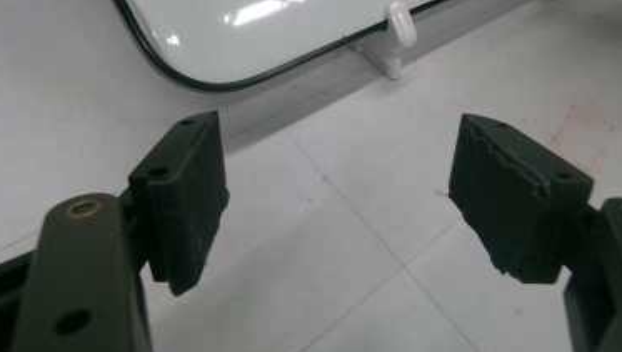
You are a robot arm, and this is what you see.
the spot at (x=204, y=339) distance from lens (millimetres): 123
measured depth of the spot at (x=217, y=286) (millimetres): 133
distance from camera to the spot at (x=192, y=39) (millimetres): 136
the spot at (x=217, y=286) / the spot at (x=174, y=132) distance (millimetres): 65
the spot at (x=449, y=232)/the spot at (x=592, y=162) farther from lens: spot at (x=592, y=162)
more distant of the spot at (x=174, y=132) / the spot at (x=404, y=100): spot at (x=404, y=100)
